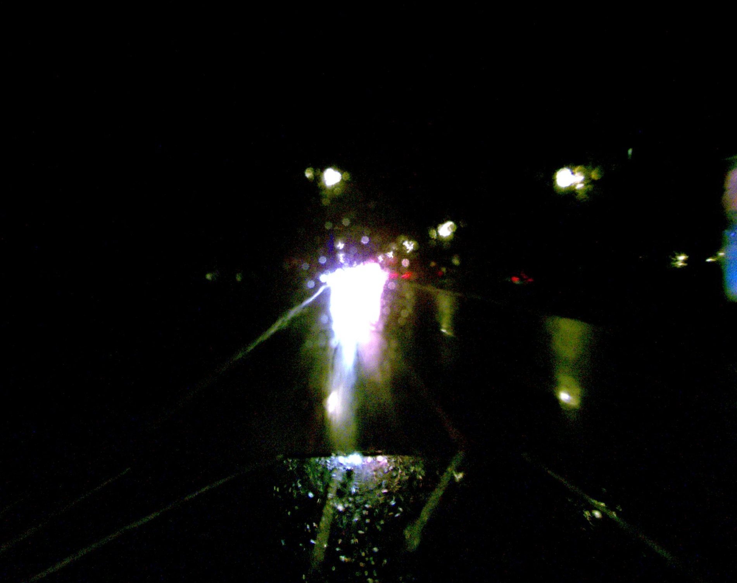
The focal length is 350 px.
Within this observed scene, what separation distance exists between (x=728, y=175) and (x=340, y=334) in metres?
9.80

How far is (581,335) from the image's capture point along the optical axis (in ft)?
30.6

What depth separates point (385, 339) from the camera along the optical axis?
8.86 metres

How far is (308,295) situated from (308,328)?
1183 centimetres

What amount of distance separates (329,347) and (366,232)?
3552 cm

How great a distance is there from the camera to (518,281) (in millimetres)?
39463

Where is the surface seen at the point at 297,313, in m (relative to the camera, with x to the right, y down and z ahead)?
(-2.92, 0.89, 14.04)

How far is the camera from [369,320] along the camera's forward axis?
12452mm

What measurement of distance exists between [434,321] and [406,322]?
3.10ft

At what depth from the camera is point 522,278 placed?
38.4 meters

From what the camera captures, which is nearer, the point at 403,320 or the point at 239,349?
the point at 239,349

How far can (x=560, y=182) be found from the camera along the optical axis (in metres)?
57.7

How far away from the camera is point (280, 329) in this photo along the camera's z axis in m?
10.6

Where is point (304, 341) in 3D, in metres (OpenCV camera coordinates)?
(-1.63, 1.24, 8.75)

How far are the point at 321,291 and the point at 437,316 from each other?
16.5 m

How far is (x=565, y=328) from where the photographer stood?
10277 mm

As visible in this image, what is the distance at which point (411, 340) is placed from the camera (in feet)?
28.7

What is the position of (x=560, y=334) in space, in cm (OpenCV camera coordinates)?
(488, 108, 957)

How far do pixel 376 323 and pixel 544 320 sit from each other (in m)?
5.37
